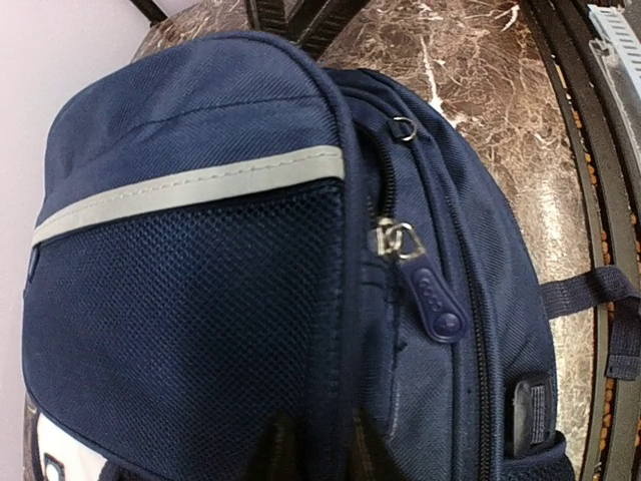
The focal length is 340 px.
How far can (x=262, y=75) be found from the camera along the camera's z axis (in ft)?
0.35

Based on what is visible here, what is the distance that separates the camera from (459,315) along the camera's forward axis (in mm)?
108

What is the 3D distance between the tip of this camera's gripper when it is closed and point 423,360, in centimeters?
4.0

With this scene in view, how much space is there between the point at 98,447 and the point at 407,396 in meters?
0.13

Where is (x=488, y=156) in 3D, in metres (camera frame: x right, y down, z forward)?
(0.137, -0.066, 0.237)

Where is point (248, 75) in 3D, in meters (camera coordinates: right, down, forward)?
(-0.022, -0.058, 0.109)

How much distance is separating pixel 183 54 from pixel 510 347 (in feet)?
0.59

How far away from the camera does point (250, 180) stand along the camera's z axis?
0.10 m

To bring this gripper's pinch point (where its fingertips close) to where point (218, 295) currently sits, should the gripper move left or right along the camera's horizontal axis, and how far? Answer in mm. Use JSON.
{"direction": "left", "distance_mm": 30}

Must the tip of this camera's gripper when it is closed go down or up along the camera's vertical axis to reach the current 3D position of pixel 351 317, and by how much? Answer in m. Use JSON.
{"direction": "up", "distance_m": 0.035}

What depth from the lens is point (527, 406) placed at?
0.368 ft

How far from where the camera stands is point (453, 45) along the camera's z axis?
11.21 inches

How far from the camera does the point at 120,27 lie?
0.60 m

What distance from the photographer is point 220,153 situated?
104mm

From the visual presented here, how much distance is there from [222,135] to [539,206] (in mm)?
219

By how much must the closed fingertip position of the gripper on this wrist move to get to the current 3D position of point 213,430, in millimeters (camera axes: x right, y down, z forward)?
(-33, 5, 1)

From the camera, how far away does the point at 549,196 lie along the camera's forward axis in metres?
0.21

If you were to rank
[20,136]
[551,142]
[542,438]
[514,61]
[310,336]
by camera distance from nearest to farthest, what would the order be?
[310,336] < [542,438] < [551,142] < [514,61] < [20,136]

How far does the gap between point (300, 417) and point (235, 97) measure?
0.336 feet

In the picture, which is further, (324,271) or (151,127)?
(151,127)

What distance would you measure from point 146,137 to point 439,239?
0.389 feet

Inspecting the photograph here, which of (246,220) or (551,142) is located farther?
(551,142)

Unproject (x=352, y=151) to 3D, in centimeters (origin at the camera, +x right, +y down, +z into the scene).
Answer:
(1.1, -2.6, 9.6)

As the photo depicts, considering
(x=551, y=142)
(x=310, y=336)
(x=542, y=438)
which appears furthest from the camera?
(x=551, y=142)

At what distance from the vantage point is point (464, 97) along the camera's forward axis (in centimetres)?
26.2

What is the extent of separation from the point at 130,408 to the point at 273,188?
9.6cm

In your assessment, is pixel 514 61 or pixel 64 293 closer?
pixel 64 293
